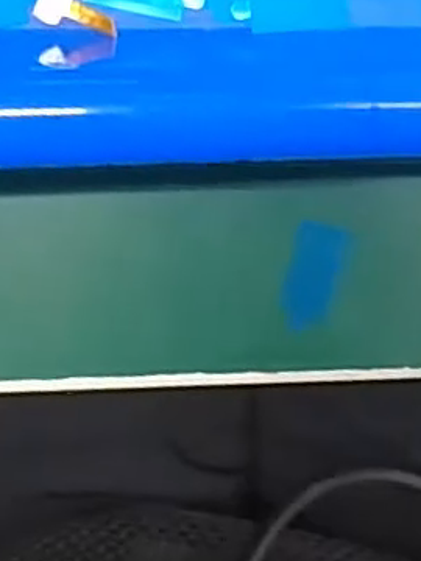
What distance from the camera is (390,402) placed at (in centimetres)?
31.7

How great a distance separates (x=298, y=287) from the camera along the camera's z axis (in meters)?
0.157

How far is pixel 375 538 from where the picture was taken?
0.313 meters

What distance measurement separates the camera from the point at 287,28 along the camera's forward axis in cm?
14.5

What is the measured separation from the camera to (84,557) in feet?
0.984

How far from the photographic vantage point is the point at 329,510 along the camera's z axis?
31.2 centimetres

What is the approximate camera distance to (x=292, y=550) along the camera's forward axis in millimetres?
310

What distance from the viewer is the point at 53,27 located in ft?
0.470
